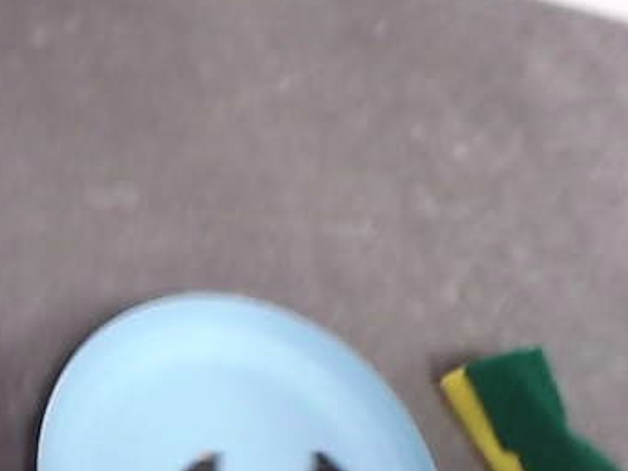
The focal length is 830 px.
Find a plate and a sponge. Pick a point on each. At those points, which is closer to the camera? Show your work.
Plate: pixel (216, 387), depth ≈ 42.8 cm
Sponge: pixel (543, 446), depth ≈ 48.0 cm
Compare the depths: 42.8 < 48.0
Closer to the camera: plate
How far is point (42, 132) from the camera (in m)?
0.484
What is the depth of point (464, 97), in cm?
73.5
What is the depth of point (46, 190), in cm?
45.9
